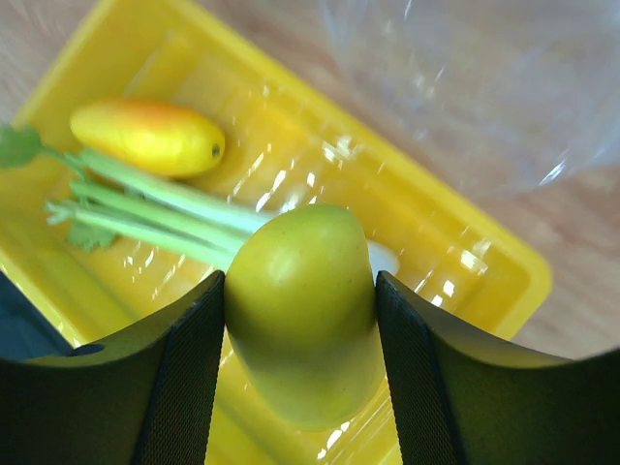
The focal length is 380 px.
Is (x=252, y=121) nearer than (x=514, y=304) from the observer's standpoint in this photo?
No

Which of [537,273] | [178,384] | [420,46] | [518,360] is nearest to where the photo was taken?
[518,360]

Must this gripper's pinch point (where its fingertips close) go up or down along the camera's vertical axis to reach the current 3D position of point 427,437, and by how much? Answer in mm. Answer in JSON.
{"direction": "down", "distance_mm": 30}

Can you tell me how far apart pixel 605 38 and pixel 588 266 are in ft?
0.551

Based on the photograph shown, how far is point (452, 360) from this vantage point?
7.5 centimetres

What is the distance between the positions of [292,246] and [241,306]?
0.092 ft

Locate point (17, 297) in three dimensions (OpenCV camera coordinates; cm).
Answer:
(-26.5, 6.2, 34.1)

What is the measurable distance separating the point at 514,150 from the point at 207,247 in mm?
241

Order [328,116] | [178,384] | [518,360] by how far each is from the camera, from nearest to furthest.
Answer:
[518,360], [178,384], [328,116]

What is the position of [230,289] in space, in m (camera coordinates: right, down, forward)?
(-0.026, 0.020, 0.131)

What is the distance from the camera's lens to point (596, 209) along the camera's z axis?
0.871 feet

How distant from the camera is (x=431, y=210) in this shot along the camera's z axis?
0.860 feet

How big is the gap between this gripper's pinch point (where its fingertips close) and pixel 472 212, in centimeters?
13.0

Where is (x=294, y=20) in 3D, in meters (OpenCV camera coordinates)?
(-0.009, -0.179, 0.317)

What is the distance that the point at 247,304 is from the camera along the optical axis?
0.124m

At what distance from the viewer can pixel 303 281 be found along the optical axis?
11.7cm

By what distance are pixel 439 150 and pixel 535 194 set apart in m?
0.076

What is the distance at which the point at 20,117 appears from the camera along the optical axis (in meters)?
0.292

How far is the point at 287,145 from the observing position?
309mm

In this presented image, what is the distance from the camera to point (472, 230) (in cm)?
22.6

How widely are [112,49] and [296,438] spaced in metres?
0.345

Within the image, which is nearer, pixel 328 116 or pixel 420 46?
pixel 328 116

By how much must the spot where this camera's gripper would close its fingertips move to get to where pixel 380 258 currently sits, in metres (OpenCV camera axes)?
(0.050, -0.002, 0.101)

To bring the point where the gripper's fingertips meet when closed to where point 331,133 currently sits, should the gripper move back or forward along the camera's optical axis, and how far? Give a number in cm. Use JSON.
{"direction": "forward", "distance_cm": 12.0}

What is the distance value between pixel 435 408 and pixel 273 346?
57 mm

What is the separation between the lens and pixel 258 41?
0.322 m
